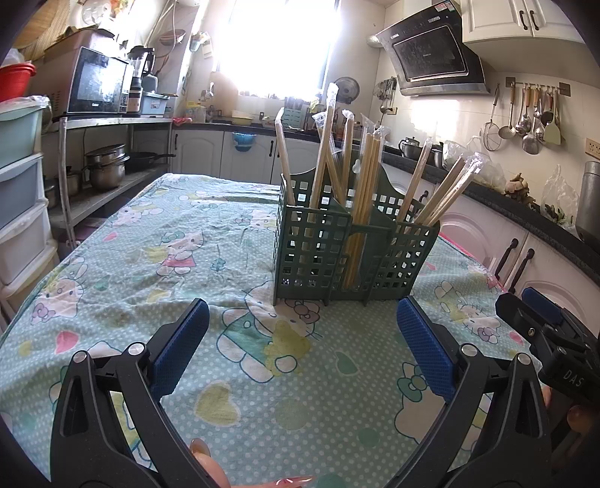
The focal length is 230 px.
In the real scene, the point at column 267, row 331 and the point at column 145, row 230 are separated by 26.5 cm, point to point.
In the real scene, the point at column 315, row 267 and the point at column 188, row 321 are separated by 15.8 cm, point to point.
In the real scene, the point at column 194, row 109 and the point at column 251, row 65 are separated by 75.6 cm, point to point.
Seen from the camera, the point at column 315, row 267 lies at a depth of 23.0 cm.
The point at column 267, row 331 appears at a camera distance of 19.9 cm.
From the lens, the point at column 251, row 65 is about 181.3 cm away.
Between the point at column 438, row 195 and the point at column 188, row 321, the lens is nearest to the point at column 188, row 321.
